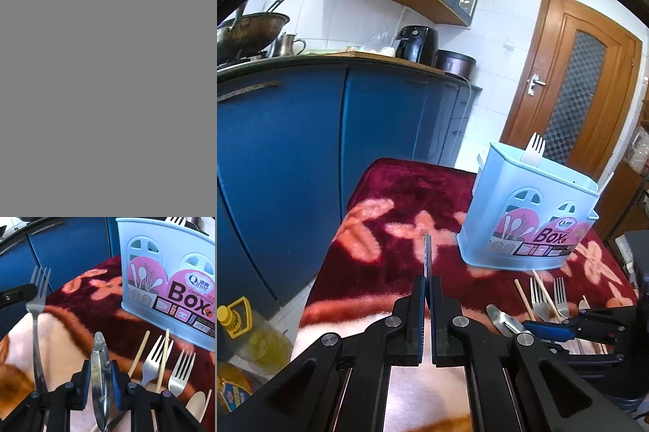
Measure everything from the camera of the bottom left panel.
How much distance separates the camera from the spot at (x=25, y=252), in cm?
Answer:
It's 35.9 centimeters away.
The spot at (x=113, y=329) is how far from the camera, in cm?
Answer:
Roughly 15.9 centimeters.
Please compute the straight-line distance between the metal fork near (x=37, y=309) and the metal spoon near (x=100, y=373). (in cm)
Answer:
Looks like 10.4 centimeters.
closer to camera: the metal fork near (x=37, y=309) or the spot at (x=61, y=307)?
Answer:
Should be the metal fork near (x=37, y=309).
need distance the spot at (x=61, y=307) to the spot at (x=25, y=252)
(in cm)
Answer:
Estimated: 45.9 centimeters.
Tell me if the spot at (x=39, y=256) is nearer to the camera than 20 centimeters. (Y/N)
Answer:
N
Work out which of the spot at (x=113, y=407) and the spot at (x=142, y=374) is closer to the camera.
Answer:
It's the spot at (x=113, y=407).
